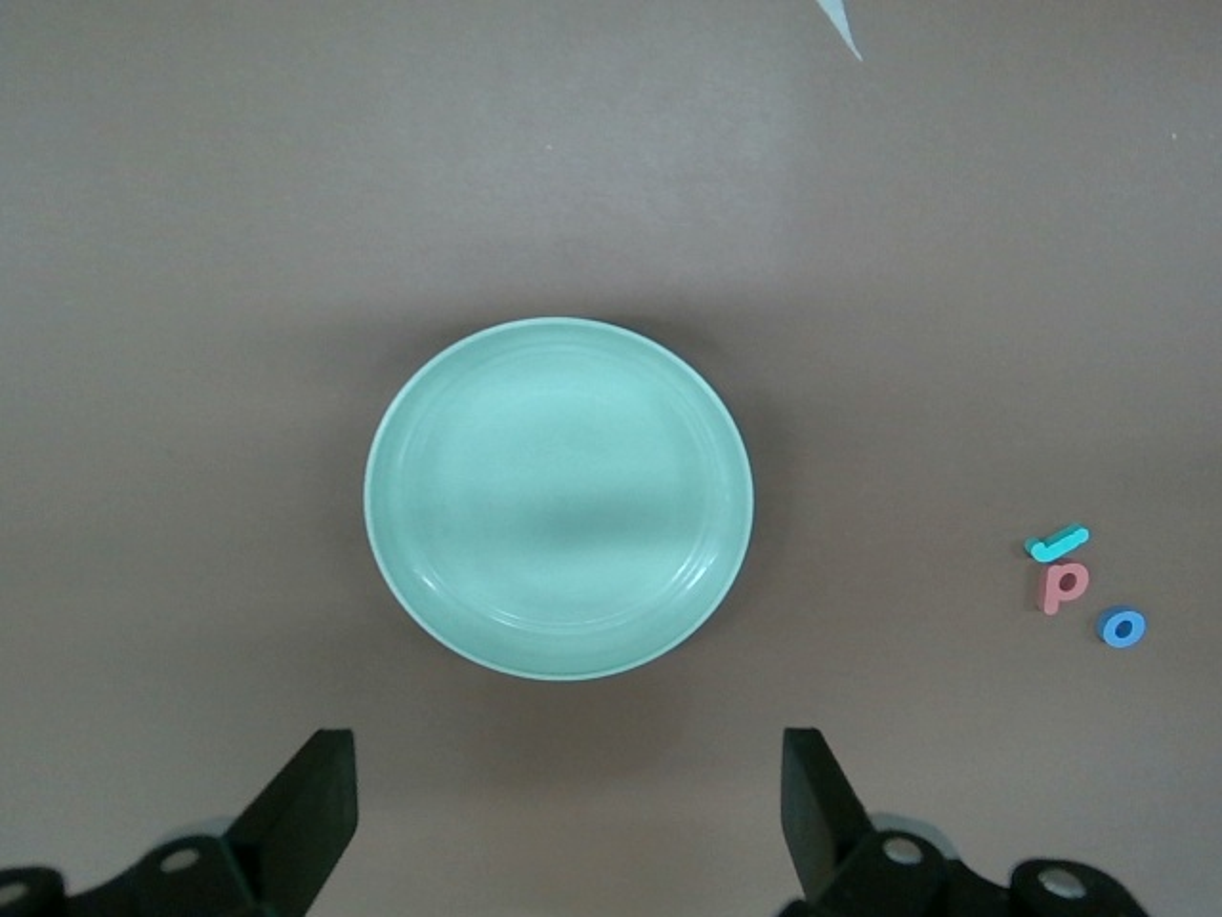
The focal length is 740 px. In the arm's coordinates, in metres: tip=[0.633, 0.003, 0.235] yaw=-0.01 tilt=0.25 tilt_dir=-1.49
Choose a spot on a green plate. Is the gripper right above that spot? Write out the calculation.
Green plate: pixel (558, 476)
Where the gripper would land: (585, 437)
Error right in the picture ~ -0.016 m
Error up in the picture ~ -0.022 m
Picture right, in the arm's axes = (cos(yaw), sin(yaw)) = (cos(-0.01), sin(-0.01)) = (1.000, -0.010)
Picture up, in the arm's axes = (-sin(yaw), cos(yaw)) = (0.010, 1.000)
Move = error right * picture right + error up * picture up = -0.016 * (1.000, -0.010) + (-0.022) * (0.010, 1.000) = (-0.016, -0.022) m
Goal = tip + move = (0.633, 0.003) + (-0.016, -0.022) = (0.617, -0.019) m
Length of the move = sqrt((-0.016)**2 + (-0.022)**2) = 0.027 m
Lined up (within 0.02 m)? 0.027 >= 0.02, so no
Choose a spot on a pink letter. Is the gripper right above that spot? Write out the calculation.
Pink letter: pixel (1062, 583)
Where the gripper would land: (585, 437)
Error right in the picture ~ 0.274 m
Error up in the picture ~ -0.096 m
Picture right, in the arm's axes = (cos(yaw), sin(yaw)) = (cos(-0.01), sin(-0.01)) = (1.000, -0.010)
Picture up, in the arm's axes = (-sin(yaw), cos(yaw)) = (0.010, 1.000)
Move = error right * picture right + error up * picture up = 0.274 * (1.000, -0.010) + (-0.096) * (0.010, 1.000) = (0.273, -0.099) m
Goal = tip + move = (0.633, 0.003) + (0.273, -0.099) = (0.906, -0.096) m
Length of the move = sqrt(0.273**2 + (-0.099)**2) = 0.290 m
Lined up (within 0.02 m)? 0.290 >= 0.02, so no
